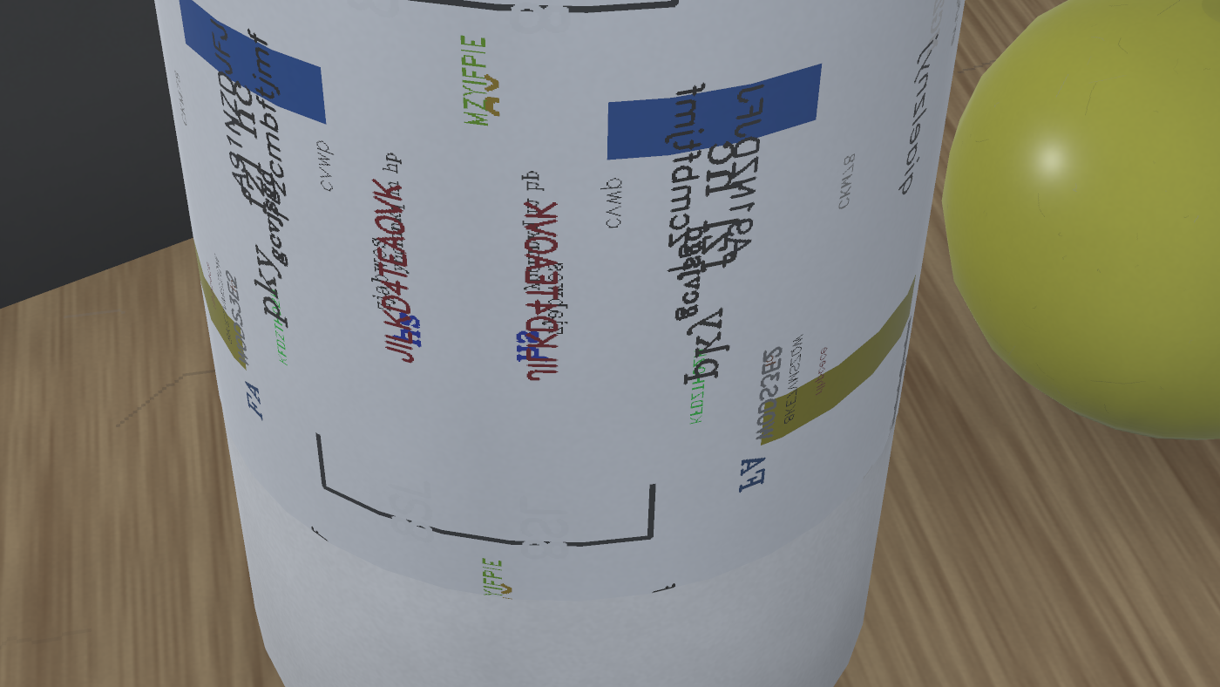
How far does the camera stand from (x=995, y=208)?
259mm

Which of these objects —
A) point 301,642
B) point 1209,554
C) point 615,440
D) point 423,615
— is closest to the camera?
point 615,440

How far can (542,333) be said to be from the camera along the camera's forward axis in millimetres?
178

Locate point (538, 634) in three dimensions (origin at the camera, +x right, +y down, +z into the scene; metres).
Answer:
(-0.008, 0.033, 0.207)

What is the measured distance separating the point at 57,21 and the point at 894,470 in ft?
0.479

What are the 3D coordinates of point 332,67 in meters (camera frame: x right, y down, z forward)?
(-0.025, -0.025, 0.164)

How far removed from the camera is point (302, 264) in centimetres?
18.2

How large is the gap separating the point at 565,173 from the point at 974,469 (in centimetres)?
13.2

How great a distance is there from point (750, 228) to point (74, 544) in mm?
133

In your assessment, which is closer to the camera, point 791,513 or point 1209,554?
point 791,513

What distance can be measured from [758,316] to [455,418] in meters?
0.033

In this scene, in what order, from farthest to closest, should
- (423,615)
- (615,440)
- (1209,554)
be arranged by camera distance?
(1209,554) → (423,615) → (615,440)

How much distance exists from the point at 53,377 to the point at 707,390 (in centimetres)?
14.3

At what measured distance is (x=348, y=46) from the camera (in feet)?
0.529

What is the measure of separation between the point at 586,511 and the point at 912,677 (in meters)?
0.074

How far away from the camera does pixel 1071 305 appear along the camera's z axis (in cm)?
25.2

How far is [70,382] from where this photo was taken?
28.9 cm

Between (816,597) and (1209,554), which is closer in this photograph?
(816,597)

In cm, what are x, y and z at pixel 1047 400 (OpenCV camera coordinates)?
(7.0, 0.9, 29.0)

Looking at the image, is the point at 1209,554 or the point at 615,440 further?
the point at 1209,554

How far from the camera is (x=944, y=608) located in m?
0.256

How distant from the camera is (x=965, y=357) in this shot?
0.298m

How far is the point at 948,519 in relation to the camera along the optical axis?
270mm
